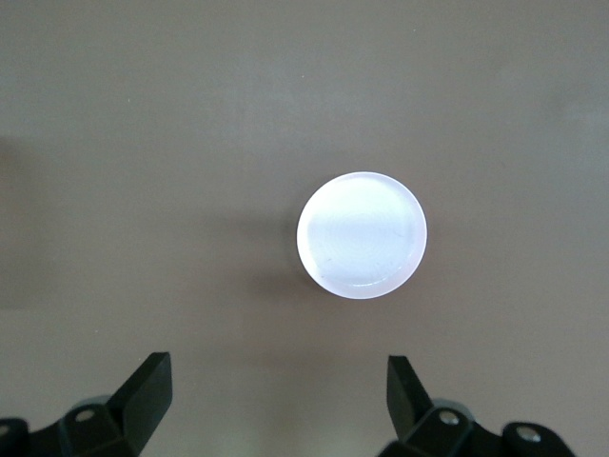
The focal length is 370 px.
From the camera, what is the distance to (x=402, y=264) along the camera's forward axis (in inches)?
21.21

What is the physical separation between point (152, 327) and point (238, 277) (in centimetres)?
15.7

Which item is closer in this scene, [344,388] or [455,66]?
[455,66]

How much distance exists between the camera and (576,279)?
55.6 cm

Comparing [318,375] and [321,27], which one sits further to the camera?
[318,375]

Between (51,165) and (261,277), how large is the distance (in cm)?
33.8

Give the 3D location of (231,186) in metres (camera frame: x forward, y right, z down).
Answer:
(0.526, -0.107, -0.063)

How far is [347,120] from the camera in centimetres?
51.0

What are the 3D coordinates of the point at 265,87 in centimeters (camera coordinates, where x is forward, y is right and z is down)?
(50.1, -5.6, -19.5)

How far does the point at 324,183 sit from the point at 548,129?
325mm

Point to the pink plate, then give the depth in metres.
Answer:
[362,235], 0.535 metres

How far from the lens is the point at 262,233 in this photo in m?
0.539

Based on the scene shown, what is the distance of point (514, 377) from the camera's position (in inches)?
23.00

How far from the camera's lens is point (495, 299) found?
56.0 centimetres

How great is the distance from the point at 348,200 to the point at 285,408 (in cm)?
35.2

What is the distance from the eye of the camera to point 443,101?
0.506 metres

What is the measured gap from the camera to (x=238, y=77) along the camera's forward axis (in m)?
0.498

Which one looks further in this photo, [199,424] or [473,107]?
[199,424]
